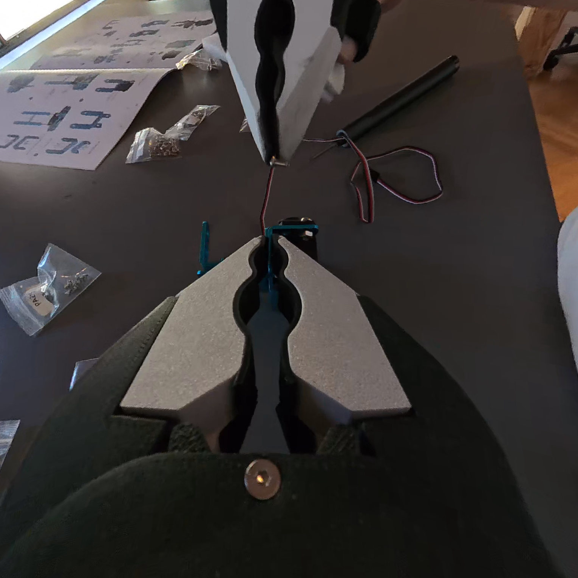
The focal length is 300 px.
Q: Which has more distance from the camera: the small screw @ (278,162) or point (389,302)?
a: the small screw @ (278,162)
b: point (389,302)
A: b
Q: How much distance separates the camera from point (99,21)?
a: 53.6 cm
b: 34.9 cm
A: a
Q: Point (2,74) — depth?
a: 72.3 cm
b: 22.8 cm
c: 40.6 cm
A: c
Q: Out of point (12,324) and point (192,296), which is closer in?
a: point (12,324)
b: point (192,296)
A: b
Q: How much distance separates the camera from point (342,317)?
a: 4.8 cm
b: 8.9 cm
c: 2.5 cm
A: b
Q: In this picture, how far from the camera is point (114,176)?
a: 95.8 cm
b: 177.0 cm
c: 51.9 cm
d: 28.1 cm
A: d
